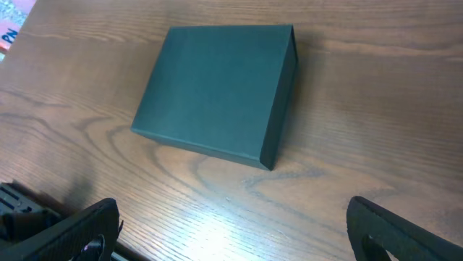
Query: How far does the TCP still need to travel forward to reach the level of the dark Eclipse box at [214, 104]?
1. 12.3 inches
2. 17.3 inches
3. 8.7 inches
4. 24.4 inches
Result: 3.
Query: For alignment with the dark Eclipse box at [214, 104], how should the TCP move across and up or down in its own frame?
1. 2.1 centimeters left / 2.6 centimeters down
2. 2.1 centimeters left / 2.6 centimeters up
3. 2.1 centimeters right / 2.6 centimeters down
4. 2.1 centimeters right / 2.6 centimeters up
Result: 1.
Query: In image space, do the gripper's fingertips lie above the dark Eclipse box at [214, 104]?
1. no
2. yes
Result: 1.
